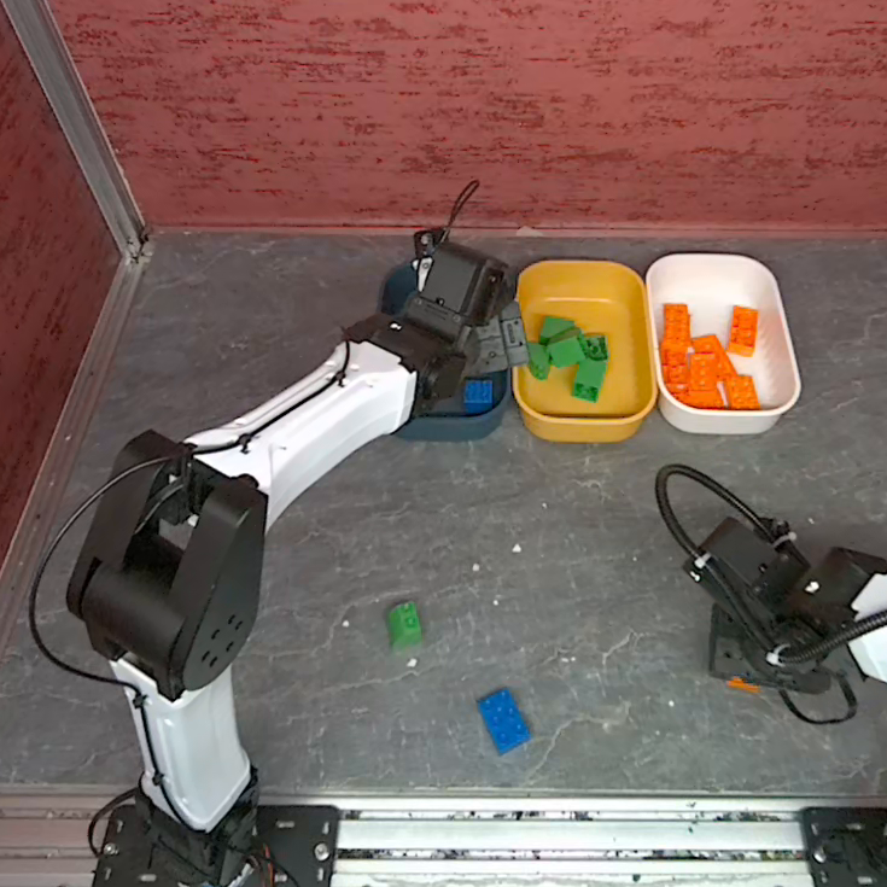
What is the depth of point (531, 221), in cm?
126.6
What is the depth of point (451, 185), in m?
1.204
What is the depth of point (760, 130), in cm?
112.5
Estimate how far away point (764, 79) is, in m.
1.065
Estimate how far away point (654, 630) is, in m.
0.890
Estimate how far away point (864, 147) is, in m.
1.149
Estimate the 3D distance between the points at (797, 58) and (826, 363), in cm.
37.9
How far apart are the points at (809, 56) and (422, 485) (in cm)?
67.9
